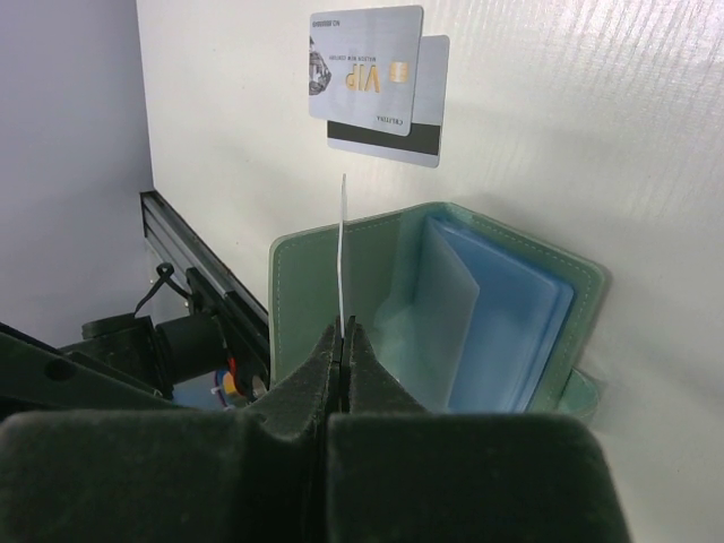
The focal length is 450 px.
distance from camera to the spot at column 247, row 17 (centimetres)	29.5
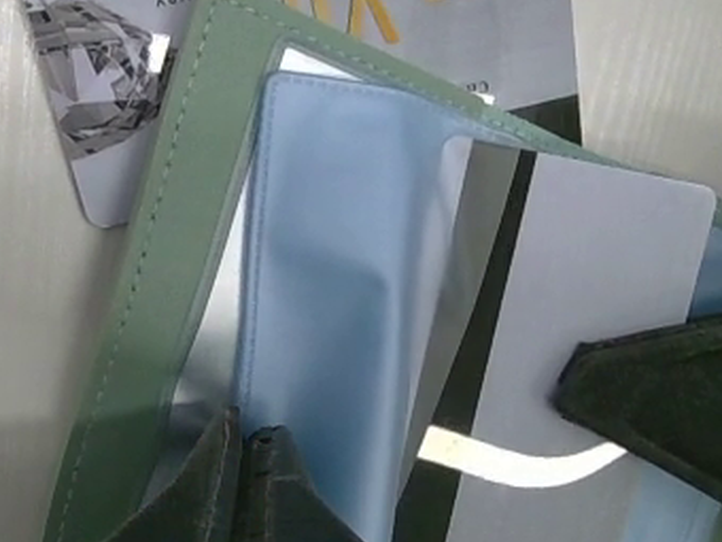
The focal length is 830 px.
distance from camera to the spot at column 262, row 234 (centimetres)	13.9
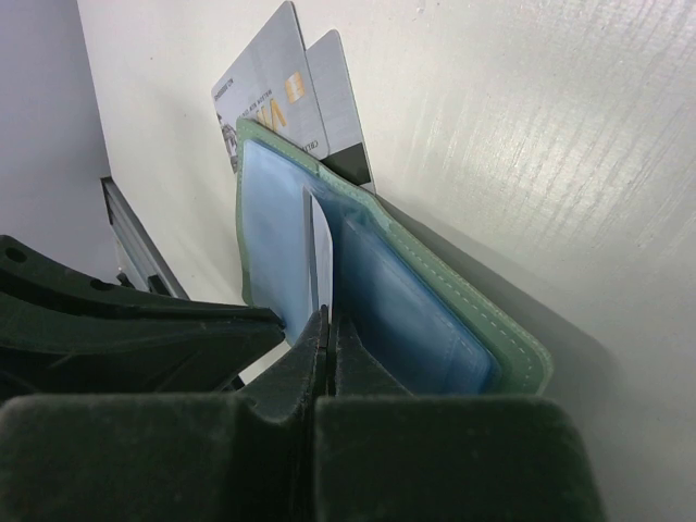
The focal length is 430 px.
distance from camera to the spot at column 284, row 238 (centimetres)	18.3
